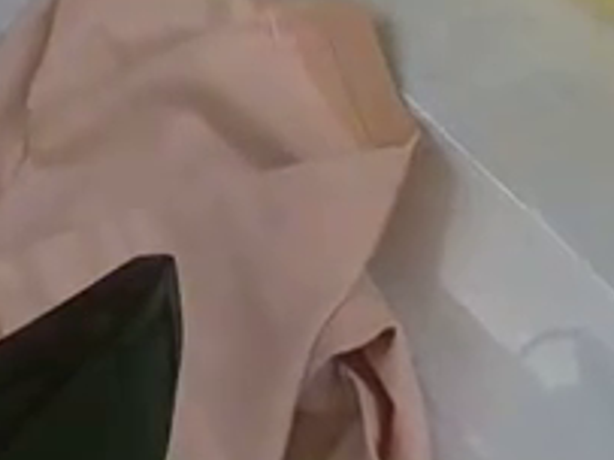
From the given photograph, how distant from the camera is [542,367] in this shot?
0.955 feet

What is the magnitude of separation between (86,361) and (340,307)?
0.19 m

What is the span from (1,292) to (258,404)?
0.311 feet

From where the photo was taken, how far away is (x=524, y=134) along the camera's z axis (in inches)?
11.85

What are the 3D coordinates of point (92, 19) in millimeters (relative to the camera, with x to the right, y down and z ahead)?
(-71, -70, 324)

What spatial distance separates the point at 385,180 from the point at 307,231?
26mm

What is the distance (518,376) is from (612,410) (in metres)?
0.03

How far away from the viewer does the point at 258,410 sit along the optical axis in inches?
11.09

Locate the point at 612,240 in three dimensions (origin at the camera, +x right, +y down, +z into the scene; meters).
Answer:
(0.091, 0.003, 0.288)

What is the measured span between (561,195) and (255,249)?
0.09 meters

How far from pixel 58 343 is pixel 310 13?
240 millimetres

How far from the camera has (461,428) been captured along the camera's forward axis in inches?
11.71

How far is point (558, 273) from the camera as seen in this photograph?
29.3 cm

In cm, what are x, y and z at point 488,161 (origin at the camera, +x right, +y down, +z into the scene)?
(5.7, -2.1, 30.4)

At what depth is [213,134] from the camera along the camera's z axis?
30.4 cm

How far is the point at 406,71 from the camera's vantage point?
12.49 inches

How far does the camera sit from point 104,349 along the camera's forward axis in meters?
0.08

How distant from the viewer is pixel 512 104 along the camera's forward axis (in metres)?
0.30
